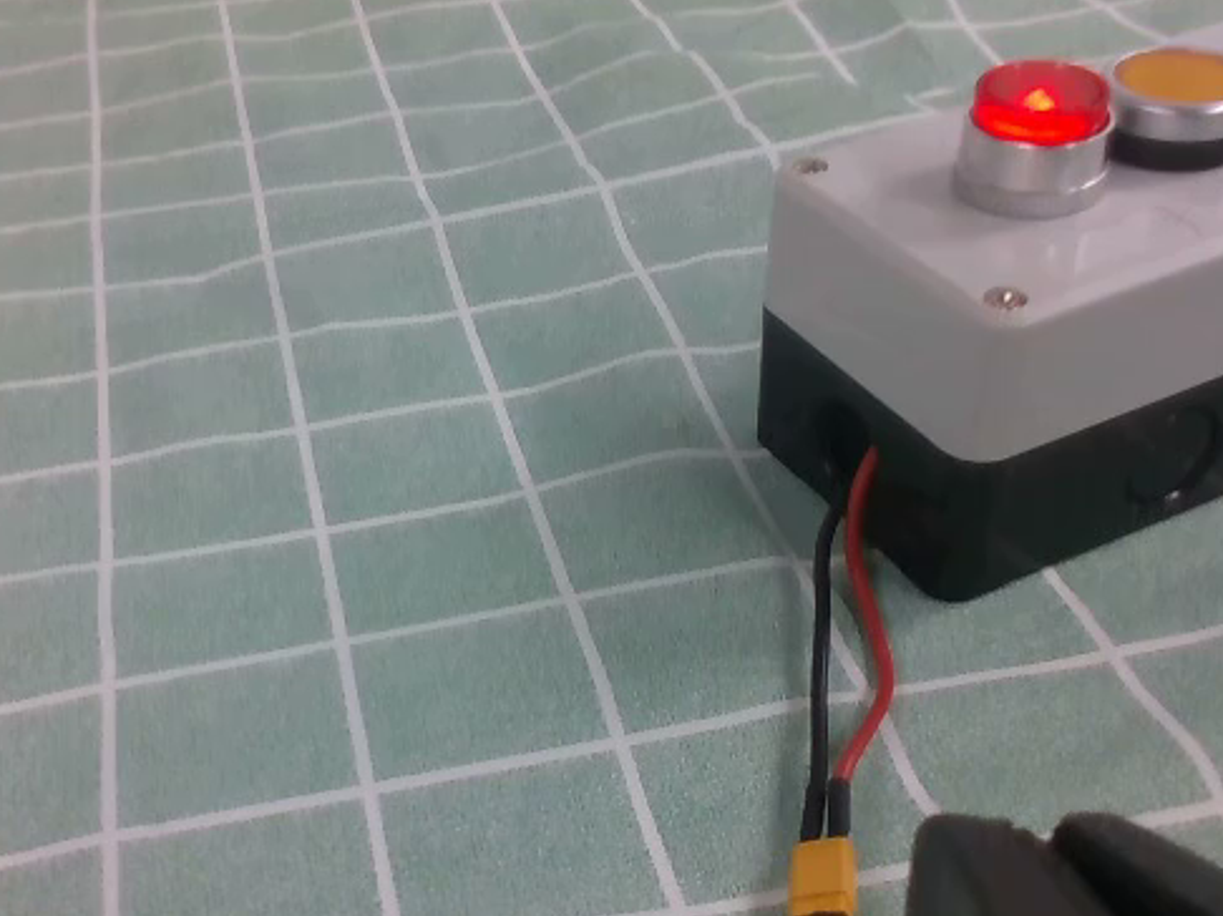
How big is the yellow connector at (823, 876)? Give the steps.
Physical size ≈ 1.1 cm
Endpoints: (788, 876), (856, 876)
Apparent size = 856 - 788 = 68 px
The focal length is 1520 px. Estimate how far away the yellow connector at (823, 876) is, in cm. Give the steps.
Distance from the camera = focal length · physical size / apparent size = 1520 · 1.1 / 68 = 24.6 cm
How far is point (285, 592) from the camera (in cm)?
33.1
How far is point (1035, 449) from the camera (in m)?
0.29
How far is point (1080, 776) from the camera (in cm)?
27.3
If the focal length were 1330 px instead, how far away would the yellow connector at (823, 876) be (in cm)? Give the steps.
Distance from the camera = focal length · physical size / apparent size = 1330 · 1.1 / 68 = 21.5 cm
